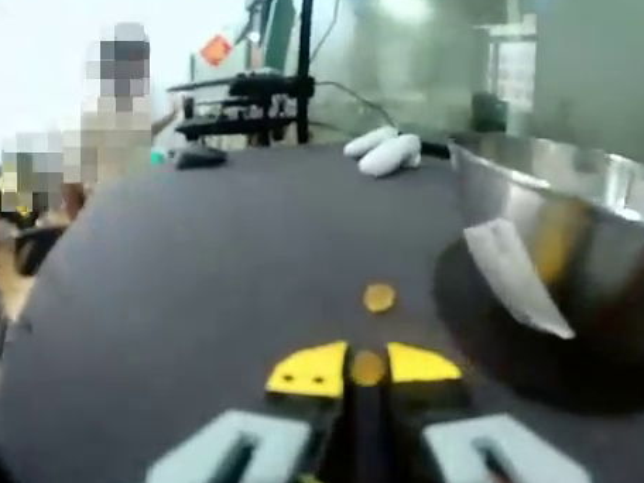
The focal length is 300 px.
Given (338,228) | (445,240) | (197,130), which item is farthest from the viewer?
(197,130)

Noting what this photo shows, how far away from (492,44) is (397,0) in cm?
37.2

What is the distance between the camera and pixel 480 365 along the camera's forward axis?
4.49 inches

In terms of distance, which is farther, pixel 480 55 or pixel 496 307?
pixel 480 55

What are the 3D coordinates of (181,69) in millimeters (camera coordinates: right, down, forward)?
(-1785, -1962, 2848)

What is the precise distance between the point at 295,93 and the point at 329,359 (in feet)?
2.527

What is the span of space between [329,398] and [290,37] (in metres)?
0.881

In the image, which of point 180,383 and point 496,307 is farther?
point 496,307

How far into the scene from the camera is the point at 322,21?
40.25 inches

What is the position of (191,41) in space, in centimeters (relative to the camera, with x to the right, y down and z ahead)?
(-167.3, -227.2, 269.7)

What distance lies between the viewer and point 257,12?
78.2 centimetres

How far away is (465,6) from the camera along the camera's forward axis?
0.441 meters

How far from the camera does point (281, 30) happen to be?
24.31 inches

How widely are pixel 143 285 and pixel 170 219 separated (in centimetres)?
11.5

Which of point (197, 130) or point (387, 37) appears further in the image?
point (197, 130)

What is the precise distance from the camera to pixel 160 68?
273.1 cm

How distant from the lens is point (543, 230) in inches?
2.54

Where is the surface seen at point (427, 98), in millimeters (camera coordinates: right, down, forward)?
(261, -364, 657)

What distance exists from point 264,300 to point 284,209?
5.40 inches

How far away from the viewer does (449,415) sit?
59 millimetres

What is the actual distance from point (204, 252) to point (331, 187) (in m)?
0.184

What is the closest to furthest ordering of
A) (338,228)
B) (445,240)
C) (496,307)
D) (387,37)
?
(496,307) → (445,240) → (338,228) → (387,37)

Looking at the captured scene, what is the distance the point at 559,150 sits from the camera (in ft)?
0.510
